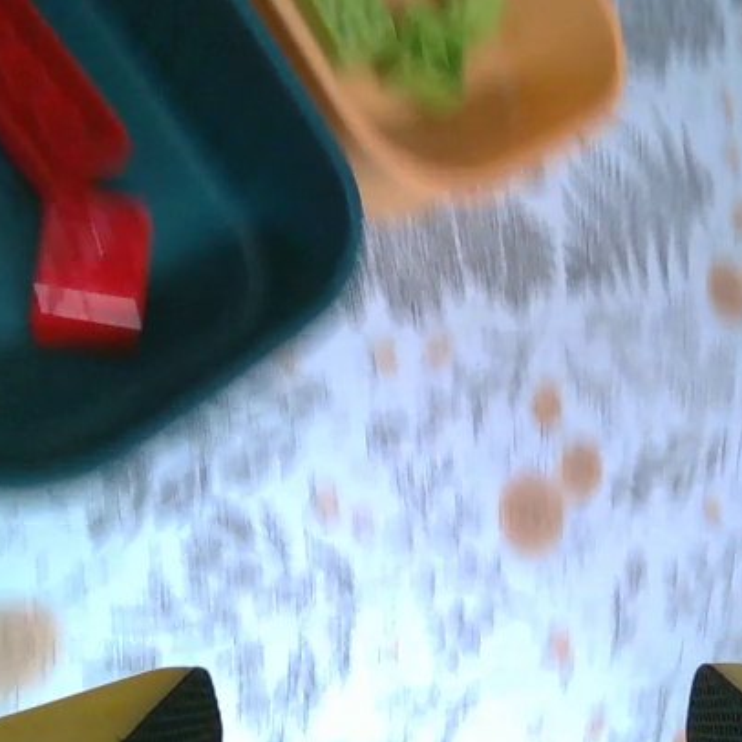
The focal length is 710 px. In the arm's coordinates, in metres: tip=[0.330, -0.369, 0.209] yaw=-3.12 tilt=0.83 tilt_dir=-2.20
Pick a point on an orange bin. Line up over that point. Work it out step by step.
Orange bin: pixel (545, 79)
Spot straight below the gripper: (152, 616)
Offset right in the picture: about 0.160 m
Offset up in the picture: about 0.251 m
Picture right, in the arm's axes = (cos(yaw), sin(yaw)) = (cos(-3.12), sin(-3.12)) = (-1.000, -0.022)
Picture up, in the arm's axes = (-sin(yaw), cos(yaw)) = (0.022, -1.000)
Move = offset right * picture right + offset up * picture up = 0.160 * (-1.000, -0.022) + 0.251 * (0.022, -1.000) = (-0.154, -0.255) m
Target = tip + move = (0.330, -0.369) + (-0.154, -0.255) = (0.176, -0.624) m
Distance to move = sqrt((-0.154)^2 + (-0.255)^2) = 0.298 m
Already lined up (within 0.02 m)? 0.298 >= 0.02, so no
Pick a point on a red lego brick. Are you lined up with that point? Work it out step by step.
Red lego brick: pixel (0, 52)
Spot straight below the gripper: (152, 616)
Offset right in the picture: about -0.062 m
Offset up in the picture: about 0.178 m
Picture right, in the arm's axes = (cos(yaw), sin(yaw)) = (cos(-3.12), sin(-3.12)) = (-1.000, -0.022)
Picture up, in the arm's axes = (-sin(yaw), cos(yaw)) = (0.022, -1.000)
Move = offset right * picture right + offset up * picture up = -0.062 * (-1.000, -0.022) + 0.178 * (0.022, -1.000) = (0.066, -0.177) m
Target = tip + move = (0.330, -0.369) + (0.066, -0.177) = (0.396, -0.546) m
Distance to move = sqrt(0.066^2 + (-0.177)^2) = 0.189 m
Lined up (within 0.02 m)? 0.189 >= 0.02, so no
